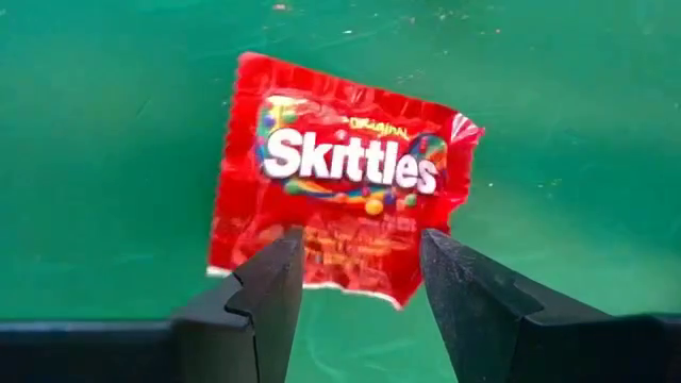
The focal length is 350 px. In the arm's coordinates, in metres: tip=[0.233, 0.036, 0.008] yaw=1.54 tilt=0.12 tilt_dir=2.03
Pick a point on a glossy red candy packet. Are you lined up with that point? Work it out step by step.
Glossy red candy packet: at (346, 166)
Going straight down, the gripper lands at: (368, 240)
Gap right in the image: about -0.008 m
Gap up in the image: about 0.025 m
Image right, in the arm's axes = (cos(yaw), sin(yaw)) = (cos(1.54), sin(1.54)) = (0.031, 1.000)
Image up, in the arm's axes = (-sin(yaw), cos(yaw)) = (-1.000, 0.031)
Move = gap right * image right + gap up * image up = -0.008 * (0.031, 1.000) + 0.025 * (-1.000, 0.031) = (-0.025, -0.007) m
Goal = tip + move = (0.233, 0.036) + (-0.025, -0.007) = (0.208, 0.029) m
Length of the move = sqrt((-0.025)^2 + (-0.007)^2) = 0.026 m
Lined up (within 0.02 m)? 0.026 >= 0.02, so no
